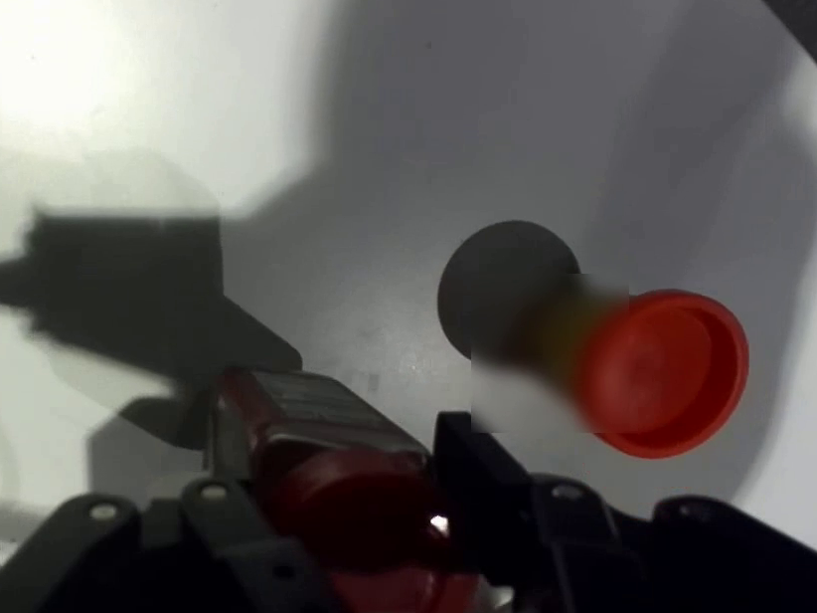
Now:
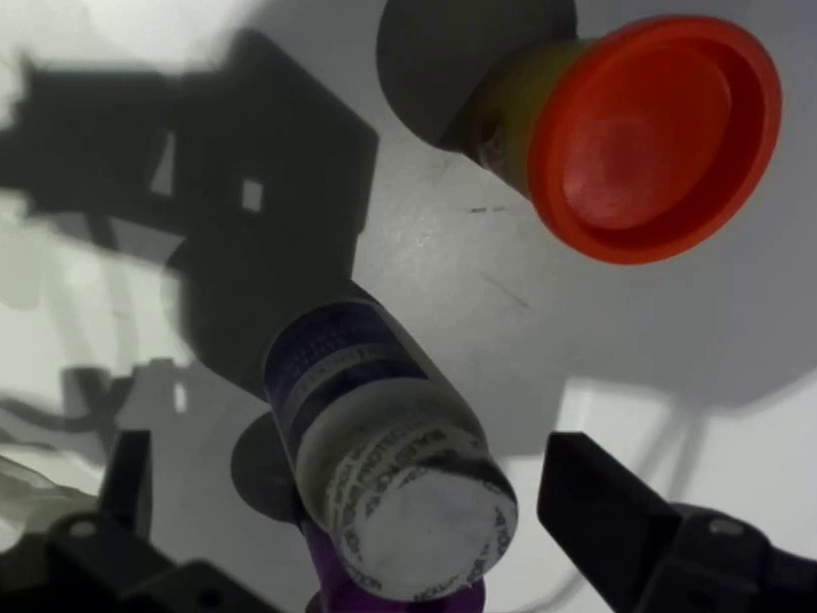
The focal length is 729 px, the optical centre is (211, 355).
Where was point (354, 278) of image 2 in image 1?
hidden
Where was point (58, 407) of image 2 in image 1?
hidden
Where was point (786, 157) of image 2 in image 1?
[760, 338]
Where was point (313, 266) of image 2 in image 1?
hidden
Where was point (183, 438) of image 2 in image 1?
out of view
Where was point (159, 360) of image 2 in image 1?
hidden
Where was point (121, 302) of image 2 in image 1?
hidden
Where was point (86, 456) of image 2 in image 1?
out of view
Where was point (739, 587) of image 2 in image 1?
on the gripper
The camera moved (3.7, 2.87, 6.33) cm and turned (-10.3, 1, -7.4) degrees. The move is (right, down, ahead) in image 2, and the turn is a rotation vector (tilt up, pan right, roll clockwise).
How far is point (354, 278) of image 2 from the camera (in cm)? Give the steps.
Match in image 1: hidden, so can't triangulate
Depth ≈ 21.9 cm
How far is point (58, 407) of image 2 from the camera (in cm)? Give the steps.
Match in image 1: hidden, so can't triangulate
Depth ≈ 22.9 cm
